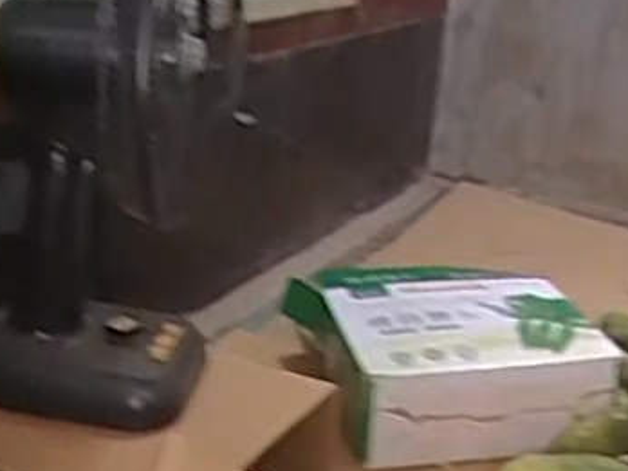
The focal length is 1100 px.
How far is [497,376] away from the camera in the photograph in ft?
4.670

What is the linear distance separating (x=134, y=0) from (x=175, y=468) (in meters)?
0.445

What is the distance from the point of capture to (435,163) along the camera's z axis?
8.687ft

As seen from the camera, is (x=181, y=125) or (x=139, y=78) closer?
(x=139, y=78)

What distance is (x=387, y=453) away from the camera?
1423 millimetres

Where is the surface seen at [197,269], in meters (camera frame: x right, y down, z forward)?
(-0.186, 0.055, 1.759)

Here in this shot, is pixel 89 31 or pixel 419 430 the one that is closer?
pixel 89 31

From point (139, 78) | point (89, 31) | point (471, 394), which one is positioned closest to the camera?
point (139, 78)

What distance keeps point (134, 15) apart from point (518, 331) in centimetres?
76.7

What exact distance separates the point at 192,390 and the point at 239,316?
2.101 feet

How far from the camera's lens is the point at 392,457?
4.683 ft

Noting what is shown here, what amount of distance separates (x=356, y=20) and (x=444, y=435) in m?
1.020

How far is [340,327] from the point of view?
1.603 m

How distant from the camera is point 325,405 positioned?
4.152 ft

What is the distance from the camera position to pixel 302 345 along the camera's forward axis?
1.687 m

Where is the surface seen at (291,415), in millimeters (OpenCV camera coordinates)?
(-26, 209, 1268)

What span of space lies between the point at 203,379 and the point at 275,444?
117 millimetres

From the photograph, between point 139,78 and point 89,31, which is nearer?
point 139,78

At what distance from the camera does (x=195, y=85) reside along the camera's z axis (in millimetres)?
1090

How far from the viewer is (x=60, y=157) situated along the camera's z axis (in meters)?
1.148

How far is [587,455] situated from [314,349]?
460 mm

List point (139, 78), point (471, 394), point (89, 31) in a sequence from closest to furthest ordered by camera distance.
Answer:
point (139, 78)
point (89, 31)
point (471, 394)

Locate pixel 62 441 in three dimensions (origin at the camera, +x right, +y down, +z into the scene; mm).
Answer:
(-251, 205, 1099)
